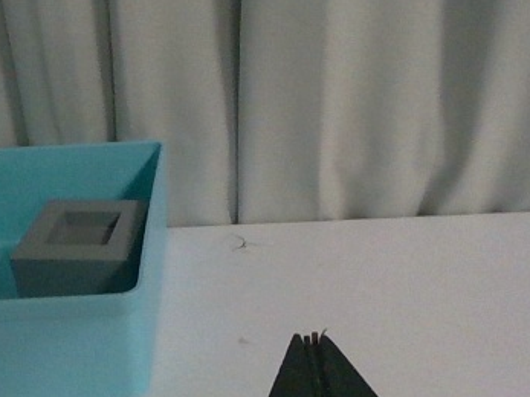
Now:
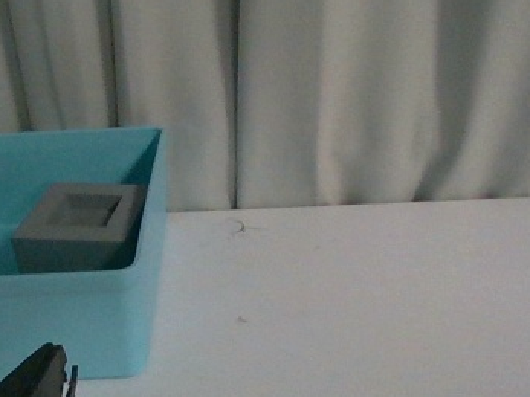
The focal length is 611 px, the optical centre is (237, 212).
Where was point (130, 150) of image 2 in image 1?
[129, 165]
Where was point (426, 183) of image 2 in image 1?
[431, 198]
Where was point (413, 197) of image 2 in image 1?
[417, 212]
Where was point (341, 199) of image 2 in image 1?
[344, 214]
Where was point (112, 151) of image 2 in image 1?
[111, 166]
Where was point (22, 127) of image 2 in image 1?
[18, 141]
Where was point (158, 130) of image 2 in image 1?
[157, 144]
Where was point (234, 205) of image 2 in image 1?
[235, 220]
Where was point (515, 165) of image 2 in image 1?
[521, 179]
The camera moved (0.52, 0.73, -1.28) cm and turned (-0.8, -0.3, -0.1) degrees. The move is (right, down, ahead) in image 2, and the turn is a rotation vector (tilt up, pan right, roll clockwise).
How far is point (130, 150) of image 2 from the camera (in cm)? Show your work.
Same point in image 1: (129, 165)
Lens distortion: small
Corrected for the turn = (129, 165) rotated by (0.8, 0.3, 0.1) degrees = (132, 156)
Parallax in y = 156 - 150 = 6 px, too small to triangulate
Depth by eye: about 58.2 cm
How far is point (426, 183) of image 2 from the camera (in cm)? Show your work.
Same point in image 1: (431, 198)
Lens distortion: small
Corrected for the turn = (431, 198) rotated by (0.8, 0.3, 0.1) degrees = (435, 190)
Parallax in x = 435 - 426 = 9 px, too small to triangulate
Depth by eye: about 64.9 cm
